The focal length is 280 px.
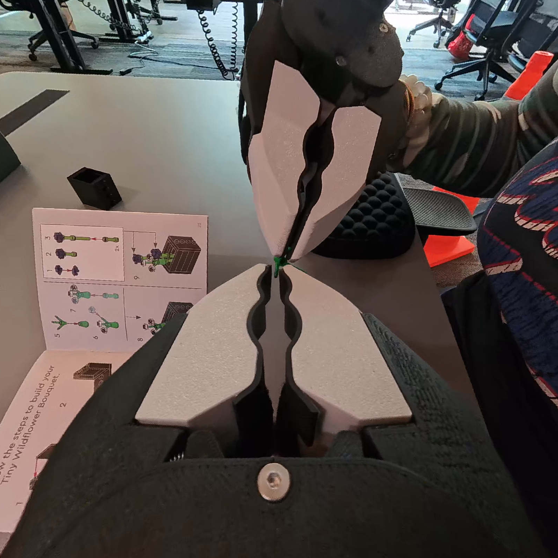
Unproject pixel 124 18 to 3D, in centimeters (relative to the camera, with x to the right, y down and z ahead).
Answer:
(-173.9, -292.0, 326.1)

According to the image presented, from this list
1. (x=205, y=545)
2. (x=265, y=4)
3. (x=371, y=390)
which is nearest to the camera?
(x=205, y=545)

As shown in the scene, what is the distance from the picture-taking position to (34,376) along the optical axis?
192 mm

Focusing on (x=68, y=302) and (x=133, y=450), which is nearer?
(x=133, y=450)

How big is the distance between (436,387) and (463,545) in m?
0.03

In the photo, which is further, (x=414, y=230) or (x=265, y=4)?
(x=414, y=230)

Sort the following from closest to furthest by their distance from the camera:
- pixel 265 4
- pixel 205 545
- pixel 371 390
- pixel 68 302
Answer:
pixel 205 545 → pixel 371 390 → pixel 265 4 → pixel 68 302

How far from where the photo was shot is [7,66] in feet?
9.00

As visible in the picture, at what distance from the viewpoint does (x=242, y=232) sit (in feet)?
0.98

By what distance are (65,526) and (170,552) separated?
0.068 feet

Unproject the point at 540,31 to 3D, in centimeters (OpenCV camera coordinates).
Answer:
(157.7, -148.3, 175.9)

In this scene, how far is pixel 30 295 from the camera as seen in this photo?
24.0 centimetres

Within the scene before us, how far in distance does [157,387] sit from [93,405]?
0.01 metres

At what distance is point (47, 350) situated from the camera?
0.21 metres

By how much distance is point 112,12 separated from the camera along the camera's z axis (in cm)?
321.0

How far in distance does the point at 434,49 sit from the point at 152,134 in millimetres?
4353

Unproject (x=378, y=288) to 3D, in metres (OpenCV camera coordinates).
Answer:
(0.091, 0.009, 0.255)

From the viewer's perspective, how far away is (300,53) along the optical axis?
0.479ft

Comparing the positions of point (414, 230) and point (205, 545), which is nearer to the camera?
point (205, 545)

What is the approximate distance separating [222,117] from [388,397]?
527 mm

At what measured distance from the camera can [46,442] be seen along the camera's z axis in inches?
6.63

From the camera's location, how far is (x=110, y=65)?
2845 mm

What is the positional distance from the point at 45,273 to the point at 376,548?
0.796ft
